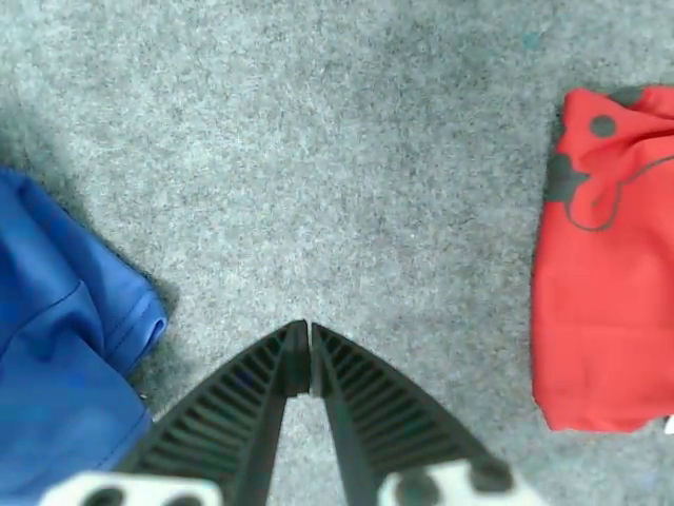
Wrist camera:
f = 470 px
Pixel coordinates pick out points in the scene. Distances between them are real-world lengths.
- How distant is point x=410, y=50 from point x=200, y=36?
- ~0.09 meters
- Camera distance of point x=517, y=173?
- It's roughly 0.22 meters from the lens.
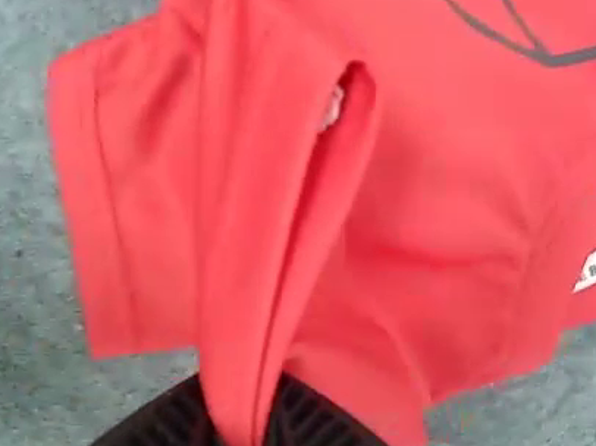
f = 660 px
- How distant is point x=68, y=245 from point x=166, y=300?
- ~0.04 meters
- Camera distance of point x=166, y=300?
- It's roughly 0.23 meters from the lens.
